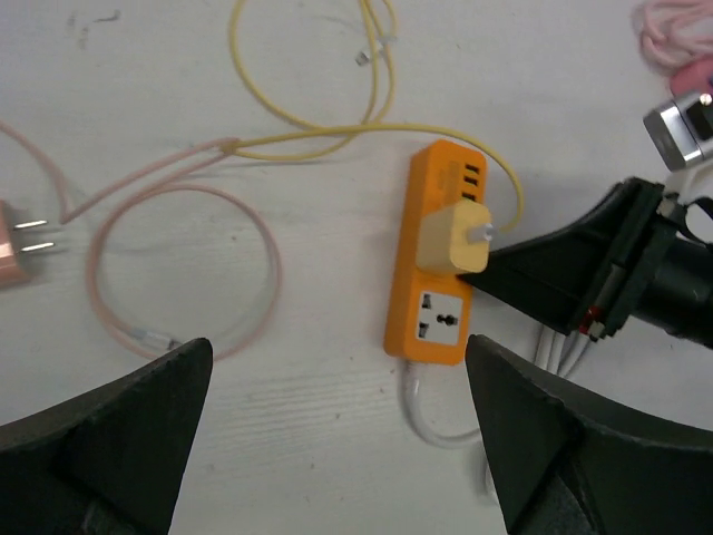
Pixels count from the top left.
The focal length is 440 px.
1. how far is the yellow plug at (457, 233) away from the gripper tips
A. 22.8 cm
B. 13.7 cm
B.
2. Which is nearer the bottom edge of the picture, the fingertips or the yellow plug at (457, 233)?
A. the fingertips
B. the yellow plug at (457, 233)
A.
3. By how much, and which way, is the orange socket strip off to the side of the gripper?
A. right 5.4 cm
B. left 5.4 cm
A.
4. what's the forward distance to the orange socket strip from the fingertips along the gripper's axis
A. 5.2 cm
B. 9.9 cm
B.
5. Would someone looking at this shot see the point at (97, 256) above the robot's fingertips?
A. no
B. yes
B.
